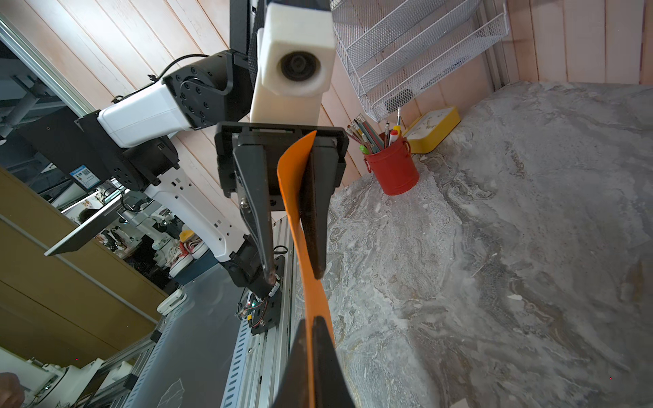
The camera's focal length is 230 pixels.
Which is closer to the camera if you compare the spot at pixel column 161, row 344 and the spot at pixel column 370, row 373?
The spot at pixel column 370, row 373 is nearer.
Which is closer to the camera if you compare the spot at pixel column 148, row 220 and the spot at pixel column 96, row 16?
The spot at pixel column 96, row 16 is nearer.
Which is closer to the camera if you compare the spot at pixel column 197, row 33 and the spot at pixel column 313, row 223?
The spot at pixel column 313, row 223 is nearer.
